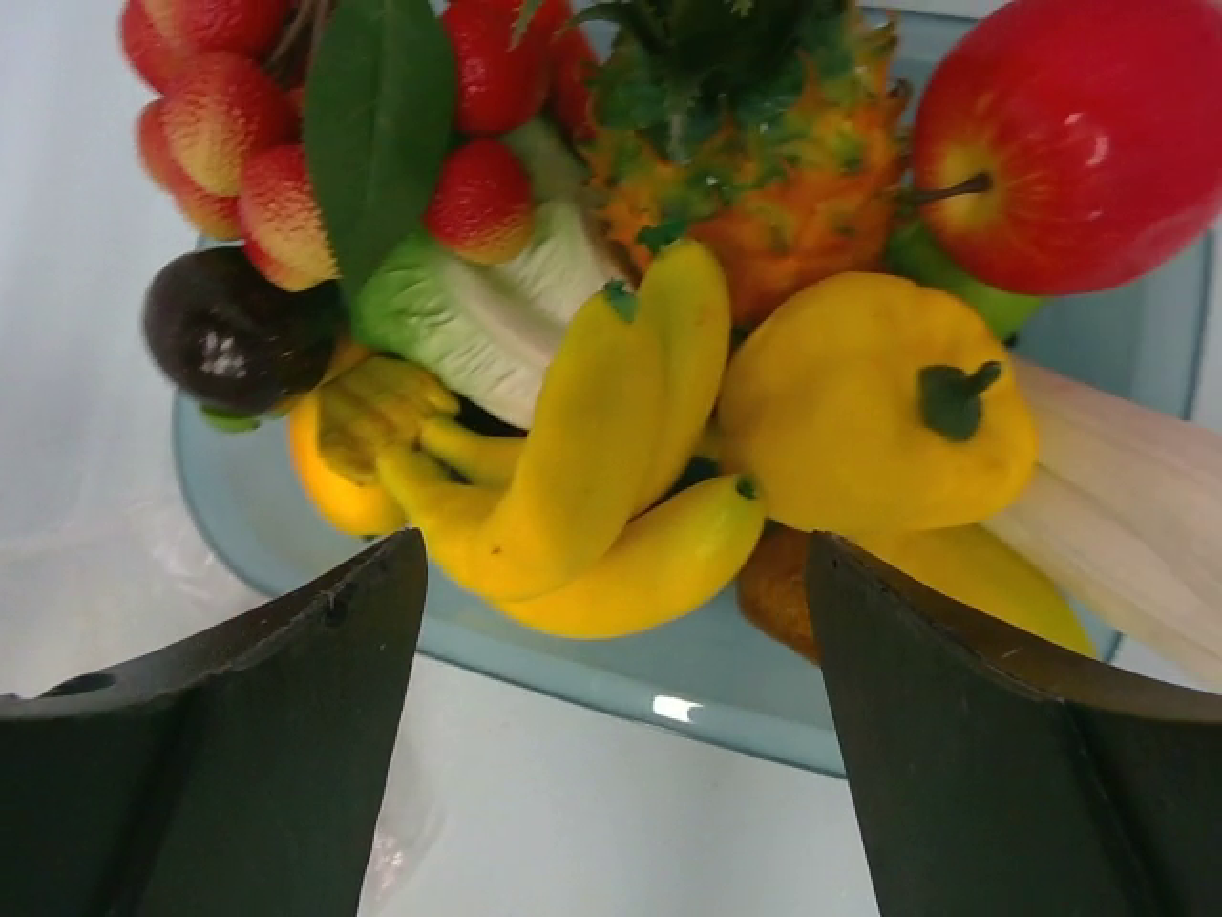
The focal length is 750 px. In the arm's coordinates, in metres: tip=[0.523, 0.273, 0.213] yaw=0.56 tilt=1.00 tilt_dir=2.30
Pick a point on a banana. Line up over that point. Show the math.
Banana: pixel (676, 554)
Going straight down, the gripper lands at: (671, 542)
Offset right in the picture: about 0.001 m
Offset up in the picture: about -0.003 m
Picture right, in the arm's axes = (cos(yaw), sin(yaw)) = (cos(0.56), sin(0.56)) = (0.847, 0.531)
Picture up, in the arm's axes = (-sin(yaw), cos(yaw)) = (-0.531, 0.847)
Move = offset right * picture right + offset up * picture up = 0.001 * (0.847, 0.531) + (-0.003) * (-0.531, 0.847) = (0.002, -0.002) m
Goal = tip + move = (0.523, 0.273) + (0.002, -0.002) = (0.525, 0.271) m
Length of the move = sqrt(0.002^2 + (-0.002)^2) = 0.003 m
Already lined up (within 0.02 m)? 0.003 < 0.02, so yes
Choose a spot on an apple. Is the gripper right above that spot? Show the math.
Apple: pixel (1066, 128)
Going straight down, the gripper lands at: (671, 542)
Offset right in the picture: about 0.100 m
Offset up in the picture: about 0.097 m
Picture right, in the arm's axes = (cos(yaw), sin(yaw)) = (cos(0.56), sin(0.56)) = (0.847, 0.531)
Picture up, in the arm's axes = (-sin(yaw), cos(yaw)) = (-0.531, 0.847)
Move = offset right * picture right + offset up * picture up = 0.100 * (0.847, 0.531) + 0.097 * (-0.531, 0.847) = (0.033, 0.135) m
Goal = tip + move = (0.523, 0.273) + (0.033, 0.135) = (0.556, 0.408) m
Length of the move = sqrt(0.033^2 + 0.135^2) = 0.139 m
Lined up (within 0.02 m)? 0.139 >= 0.02, so no
